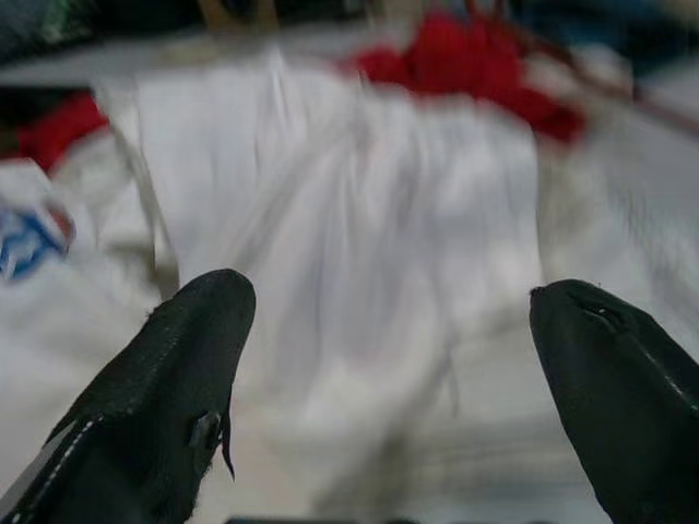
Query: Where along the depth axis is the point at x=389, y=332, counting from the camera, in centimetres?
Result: 18.0 cm
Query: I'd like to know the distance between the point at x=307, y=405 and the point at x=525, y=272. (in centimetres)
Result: 11.1 cm
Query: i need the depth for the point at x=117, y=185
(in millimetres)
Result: 221 mm
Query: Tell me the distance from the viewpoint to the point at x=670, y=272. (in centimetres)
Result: 17.6 cm
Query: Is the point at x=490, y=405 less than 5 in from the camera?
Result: No
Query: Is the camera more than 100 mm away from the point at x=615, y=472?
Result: No
